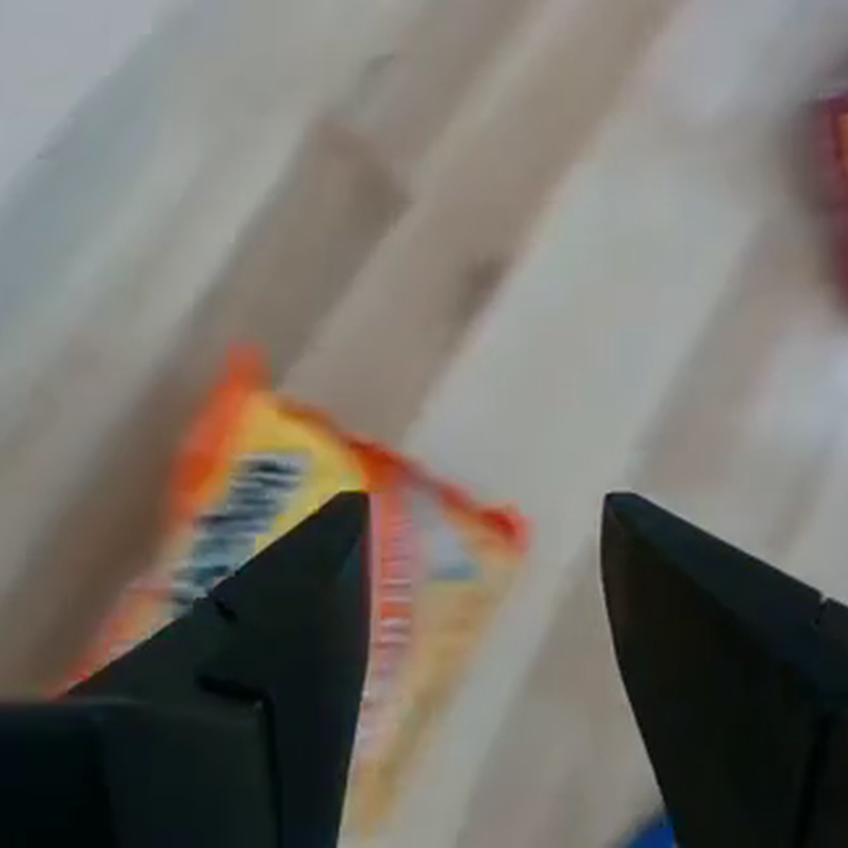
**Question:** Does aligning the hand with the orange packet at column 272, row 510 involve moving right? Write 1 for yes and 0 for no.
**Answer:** 0

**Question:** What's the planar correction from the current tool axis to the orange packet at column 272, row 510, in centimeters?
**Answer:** left by 4.4 cm and down by 4.2 cm

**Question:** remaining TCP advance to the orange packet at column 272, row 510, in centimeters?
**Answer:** ~8.6 cm

